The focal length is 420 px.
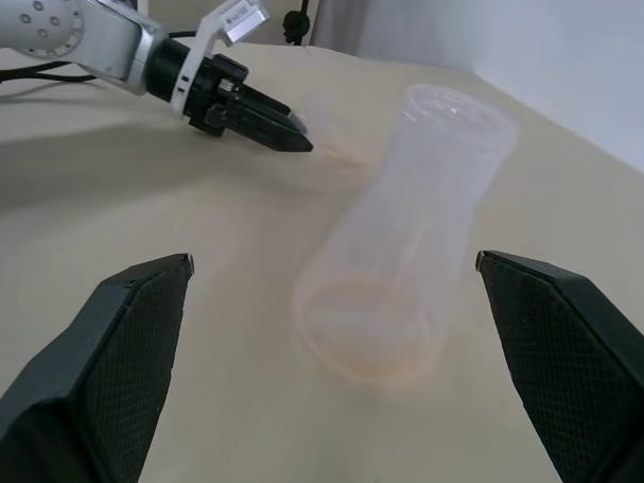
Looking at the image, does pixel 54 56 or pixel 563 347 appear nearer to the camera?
pixel 563 347

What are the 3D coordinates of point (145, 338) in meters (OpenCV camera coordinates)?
(-0.031, 0.017, 0.073)

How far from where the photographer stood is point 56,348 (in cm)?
6.0

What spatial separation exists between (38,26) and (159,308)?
0.28 meters

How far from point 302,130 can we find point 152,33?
13.8 centimetres

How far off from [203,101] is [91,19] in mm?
90

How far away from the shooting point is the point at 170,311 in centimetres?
8.6

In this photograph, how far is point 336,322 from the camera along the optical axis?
0.754 feet

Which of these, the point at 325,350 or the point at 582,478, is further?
the point at 325,350

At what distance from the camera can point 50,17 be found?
0.27 metres

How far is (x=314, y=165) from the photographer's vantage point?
14.46 inches

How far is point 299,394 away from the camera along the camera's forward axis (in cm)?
19.3

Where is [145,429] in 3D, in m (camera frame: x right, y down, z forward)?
(-0.031, 0.034, 0.074)

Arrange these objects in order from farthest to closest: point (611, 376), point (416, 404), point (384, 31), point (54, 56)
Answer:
point (384, 31) → point (54, 56) → point (416, 404) → point (611, 376)

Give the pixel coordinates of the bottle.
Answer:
[408, 245]

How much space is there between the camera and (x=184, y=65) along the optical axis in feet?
1.03

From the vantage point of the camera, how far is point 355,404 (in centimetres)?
19.4

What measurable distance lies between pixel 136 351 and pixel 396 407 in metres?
0.16
